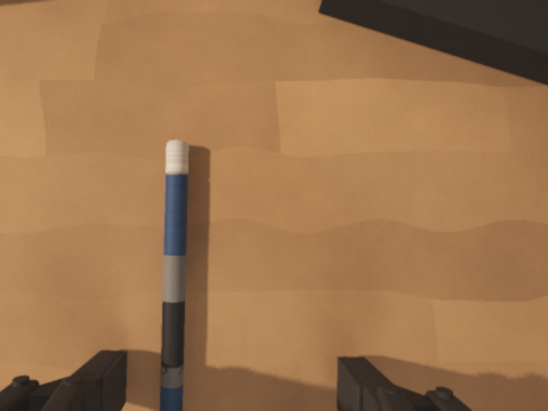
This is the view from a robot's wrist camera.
To point straight at the pen near column 174, row 276, the robot's hand shifts in its camera picture up.
Seen from the wrist camera, the pen near column 174, row 276 is offset from the fingertips by two centimetres left.
Along the camera's viewing axis, the pen near column 174, row 276 is fourteen centimetres out.
